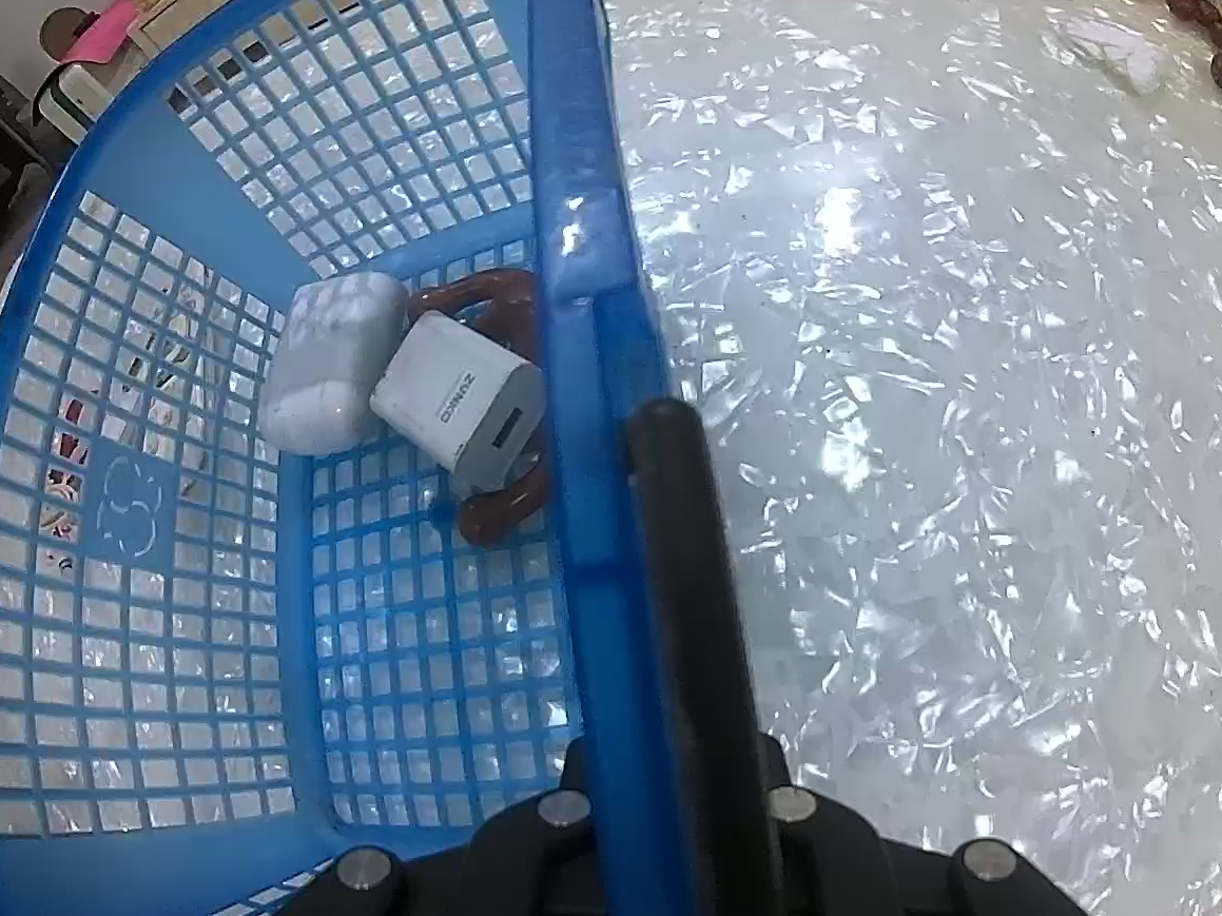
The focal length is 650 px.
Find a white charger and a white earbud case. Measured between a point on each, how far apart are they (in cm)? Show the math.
White charger: pixel (461, 409), depth ~ 16.7 cm
White earbud case: pixel (331, 373), depth ~ 18.4 cm
Difference in the image plane ~ 5.4 cm
Depth difference = 18.4 - 16.7 = 1.7 cm
Distance = sqrt(difference in the image plane**2 + depth difference**2) = sqrt(5.4**2 + 1.7**2) = 5.7 cm
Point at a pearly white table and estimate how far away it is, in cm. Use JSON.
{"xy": [1030, 425], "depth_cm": 17.7}
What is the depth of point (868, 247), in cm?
20.3
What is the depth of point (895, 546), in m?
0.18
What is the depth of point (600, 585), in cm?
5.5
